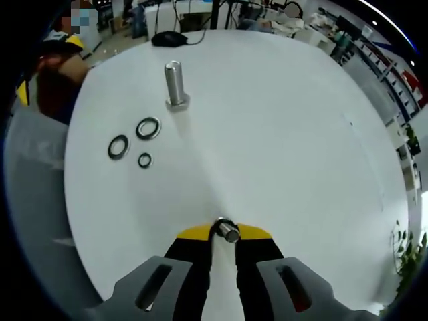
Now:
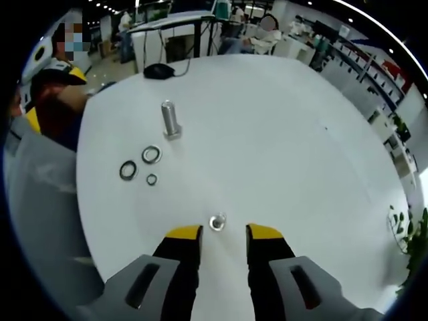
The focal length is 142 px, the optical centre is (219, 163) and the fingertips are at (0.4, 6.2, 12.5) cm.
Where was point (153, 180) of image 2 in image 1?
[147, 160]
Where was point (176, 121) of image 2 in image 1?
[182, 88]
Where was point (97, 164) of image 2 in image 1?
[87, 139]
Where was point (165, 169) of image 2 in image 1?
[163, 147]
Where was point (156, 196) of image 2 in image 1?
[148, 181]
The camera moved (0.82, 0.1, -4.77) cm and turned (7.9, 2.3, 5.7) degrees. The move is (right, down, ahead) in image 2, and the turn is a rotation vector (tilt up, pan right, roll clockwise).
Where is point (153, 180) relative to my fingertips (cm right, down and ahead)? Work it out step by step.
Same point in image 1: (147, 160)
Lens distortion: small
With the camera's turn undone = (147, 160) rotated by (-7.9, -2.3, -5.7) degrees = (140, 187)
Parallax in x = 140 - 153 = -13 px
Pixels from centre = 140 - 219 = -79 px
Depth = (focal length * move right - pixels from centre * move ahead) / parallax = (142 * 0.82 - (-79) * (-4.77)) / (-13) = (116.44 - 376.83) / (-13) = -260.39 / (-13) = 20.0 cm
Right of the camera ~ -10.0 cm
Down from the camera ~ 2.6 cm
From the fingertips = (right, down, depth) - fingertips = (-10.0, 2.6, 20.0) - (0.4, 6.2, 12.5) = (-10.4, -3.6, 7.5) cm
Would closing now pinch that exact spot? no
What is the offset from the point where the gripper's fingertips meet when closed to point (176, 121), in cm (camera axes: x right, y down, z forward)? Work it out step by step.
Same point in image 1: (182, 88)
Lens distortion: too large to triangulate
Depth by eye ~ 21.3 cm
Right of the camera ~ -6.9 cm
Down from the camera ~ -6.7 cm
From the fingertips = (right, down, depth) - fingertips = (-6.9, -6.7, 21.3) - (0.4, 6.2, 12.5) = (-7.3, -12.9, 8.8) cm
Would closing now pinch that exact spot? no
